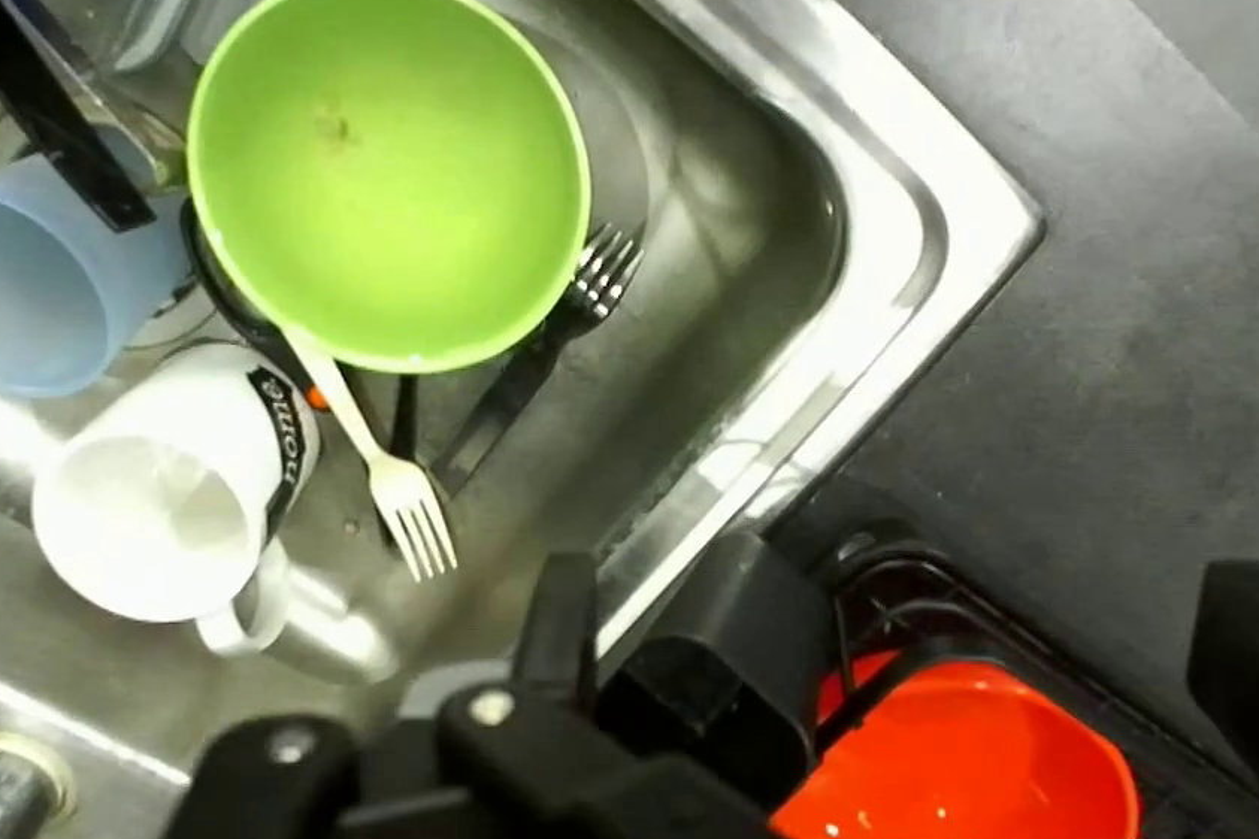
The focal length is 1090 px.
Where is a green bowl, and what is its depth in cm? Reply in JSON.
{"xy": [387, 173], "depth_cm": 44.5}
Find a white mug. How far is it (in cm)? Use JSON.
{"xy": [165, 494], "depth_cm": 44.3}
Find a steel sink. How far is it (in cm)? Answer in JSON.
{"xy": [958, 205], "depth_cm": 36.0}
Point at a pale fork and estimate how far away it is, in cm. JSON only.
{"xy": [399, 488], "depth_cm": 53.9}
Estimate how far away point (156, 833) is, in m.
0.474
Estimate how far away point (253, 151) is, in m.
0.415
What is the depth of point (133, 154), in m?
0.380
